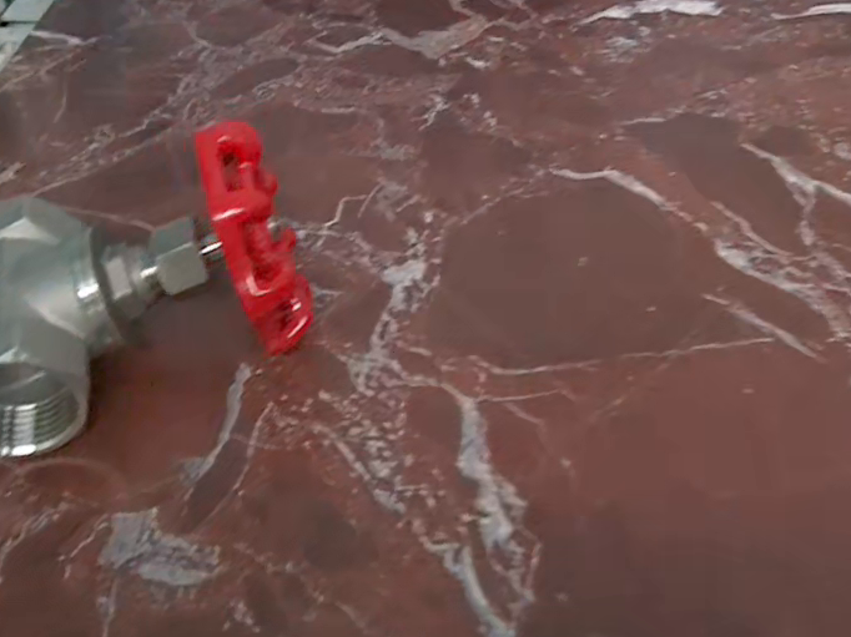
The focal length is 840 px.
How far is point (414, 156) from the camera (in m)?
0.307
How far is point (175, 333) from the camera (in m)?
0.260
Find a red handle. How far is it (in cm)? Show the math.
Position in the image: (235, 176)
Endpoints: (218, 123), (291, 349)
Apparent size = √((291 - 218)² + (349 - 123)²) = 237 px
Physical size ≈ 6.2 cm
Distance from the camera = focal length × physical size / apparent size = 840 × 6.2 / 237 = 22.0 cm
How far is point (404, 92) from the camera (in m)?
0.336
